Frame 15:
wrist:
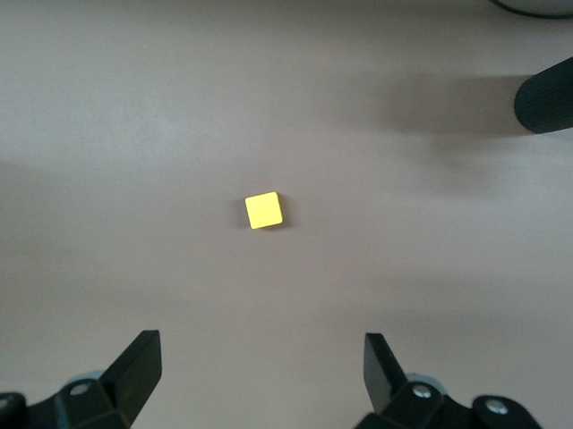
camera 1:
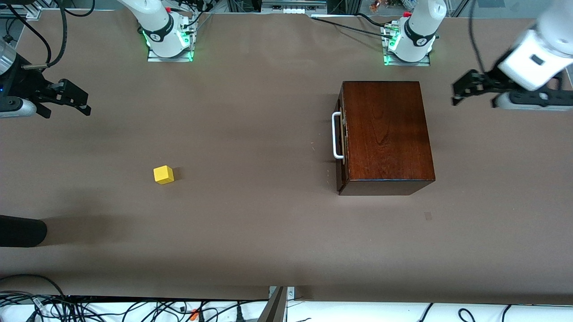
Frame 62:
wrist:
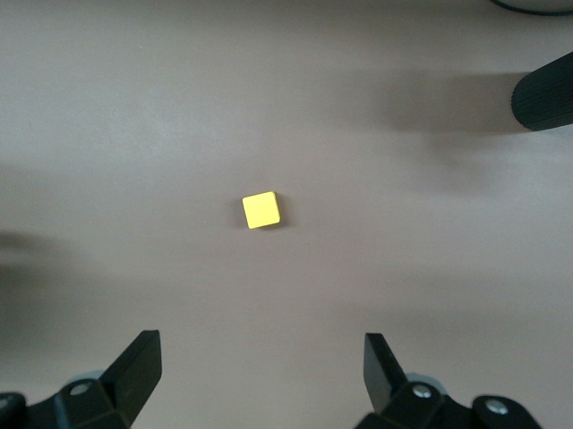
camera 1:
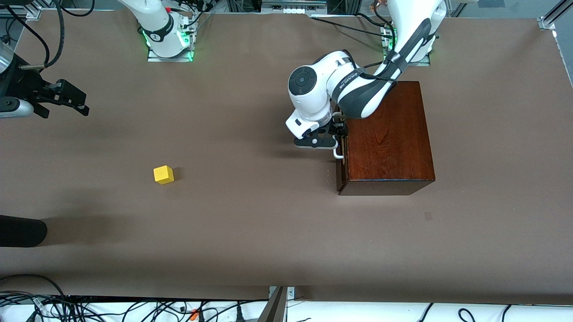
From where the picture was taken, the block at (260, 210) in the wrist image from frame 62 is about 539 mm away.
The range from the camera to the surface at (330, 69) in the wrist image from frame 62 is 566 mm.
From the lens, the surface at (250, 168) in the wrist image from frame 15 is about 585 mm away.
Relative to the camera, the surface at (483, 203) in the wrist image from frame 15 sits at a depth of 576 mm.
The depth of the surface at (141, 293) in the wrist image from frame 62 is 610 mm.
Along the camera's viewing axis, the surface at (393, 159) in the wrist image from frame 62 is 575 mm out.
